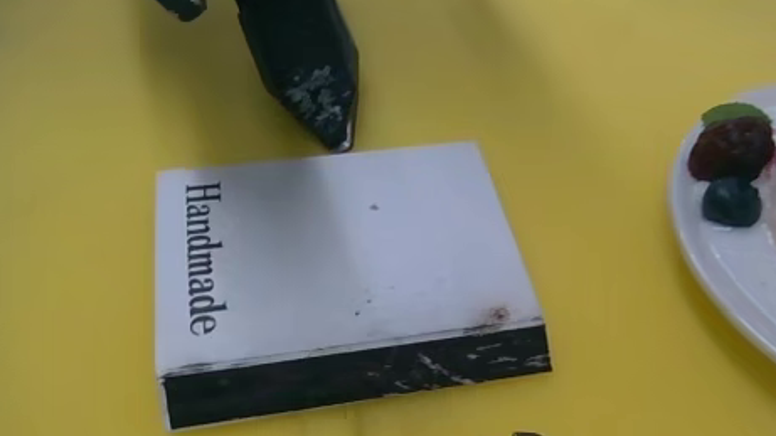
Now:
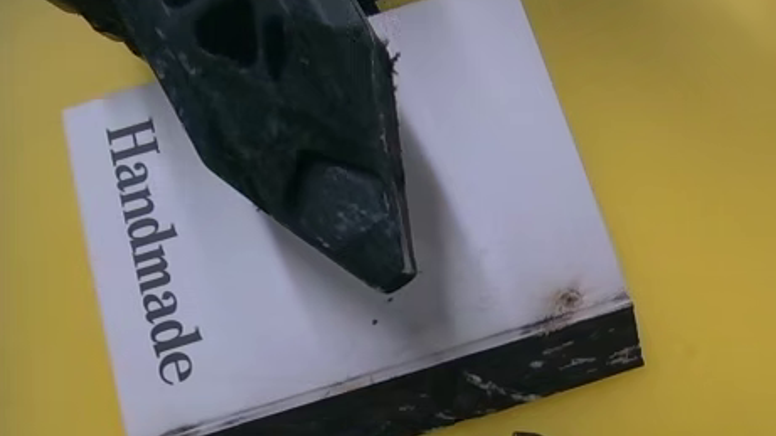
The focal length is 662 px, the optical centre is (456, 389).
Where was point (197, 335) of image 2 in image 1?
moved
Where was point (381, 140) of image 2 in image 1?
moved
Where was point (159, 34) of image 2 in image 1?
moved
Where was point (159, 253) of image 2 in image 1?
moved
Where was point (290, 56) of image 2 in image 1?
moved
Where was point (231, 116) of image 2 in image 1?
moved
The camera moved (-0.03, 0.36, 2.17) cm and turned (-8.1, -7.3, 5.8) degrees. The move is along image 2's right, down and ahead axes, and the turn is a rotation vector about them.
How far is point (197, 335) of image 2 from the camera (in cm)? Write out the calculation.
Match in image 1: it moved, so can't triangulate
Depth by eye ≈ 10.5 cm
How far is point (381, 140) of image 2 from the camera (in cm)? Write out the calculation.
Match in image 1: it moved, so can't triangulate
Depth by eye ≈ 7.6 cm
